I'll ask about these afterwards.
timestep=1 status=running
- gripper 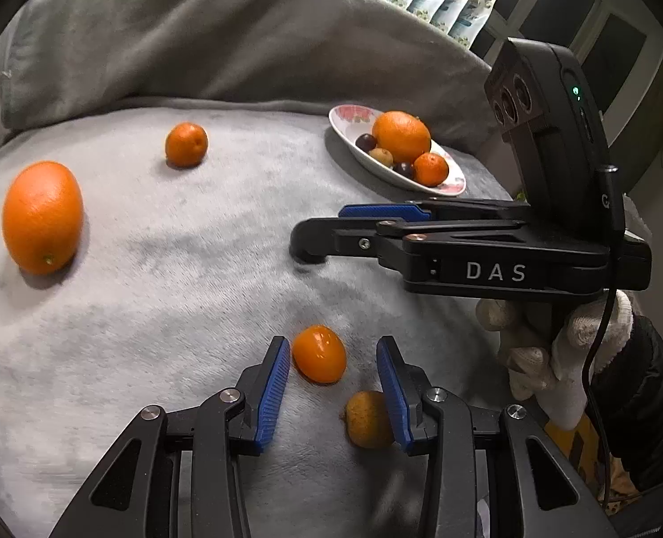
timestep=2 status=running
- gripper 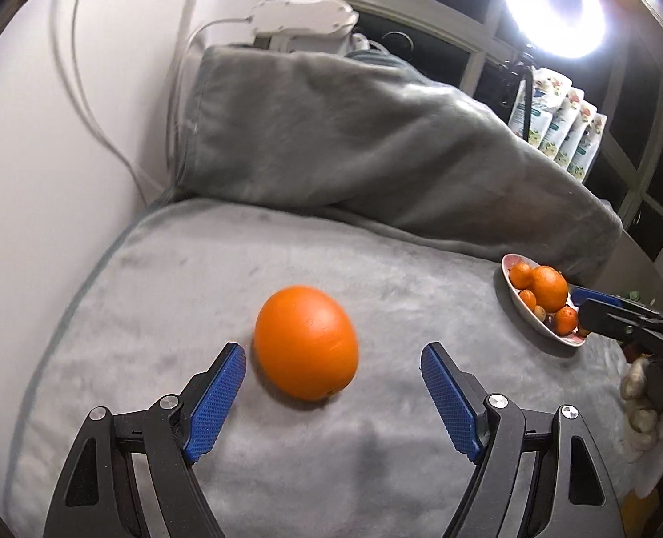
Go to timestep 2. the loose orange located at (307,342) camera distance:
14 cm
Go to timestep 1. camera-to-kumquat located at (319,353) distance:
12 cm
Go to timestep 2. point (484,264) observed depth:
36 cm
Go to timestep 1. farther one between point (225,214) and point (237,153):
point (237,153)
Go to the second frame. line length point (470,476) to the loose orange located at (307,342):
15 cm
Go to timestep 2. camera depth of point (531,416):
6 cm
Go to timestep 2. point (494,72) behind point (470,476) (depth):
60 cm
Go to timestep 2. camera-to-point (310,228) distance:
31 cm
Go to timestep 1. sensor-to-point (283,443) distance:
10 cm
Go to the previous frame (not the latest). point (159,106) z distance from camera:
23 cm
